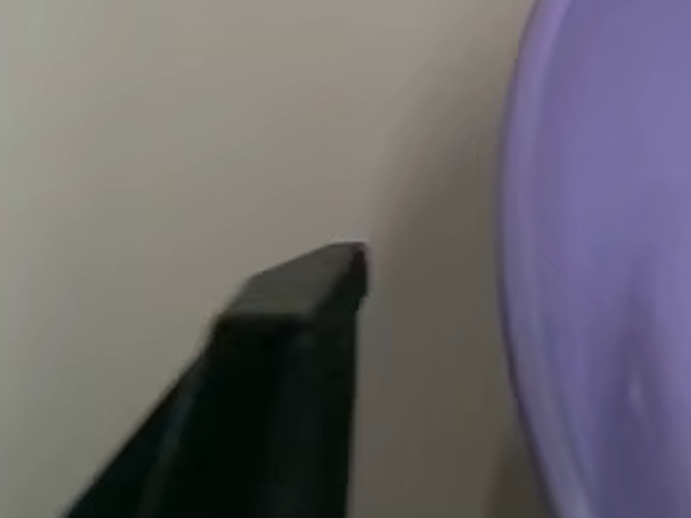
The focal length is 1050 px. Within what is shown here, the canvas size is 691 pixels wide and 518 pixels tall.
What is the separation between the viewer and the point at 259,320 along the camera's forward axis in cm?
7.9

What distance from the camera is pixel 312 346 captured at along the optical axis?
0.259ft

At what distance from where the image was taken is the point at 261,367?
7.5cm

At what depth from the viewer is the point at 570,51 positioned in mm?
89

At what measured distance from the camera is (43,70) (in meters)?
0.15
